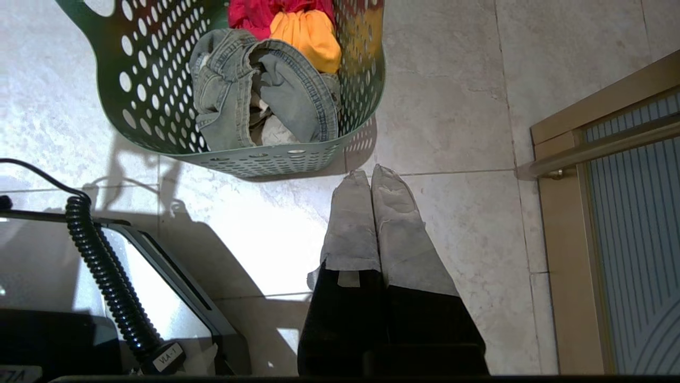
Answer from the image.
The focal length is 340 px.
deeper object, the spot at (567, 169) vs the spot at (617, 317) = the spot at (567, 169)
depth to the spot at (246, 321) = 59cm
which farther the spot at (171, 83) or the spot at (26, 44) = the spot at (26, 44)
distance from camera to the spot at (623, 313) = 51cm
